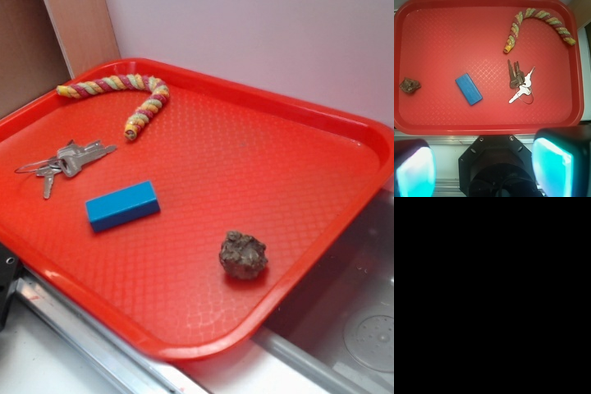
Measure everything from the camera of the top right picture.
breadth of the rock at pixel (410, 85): 3 cm
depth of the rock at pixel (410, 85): 26 cm
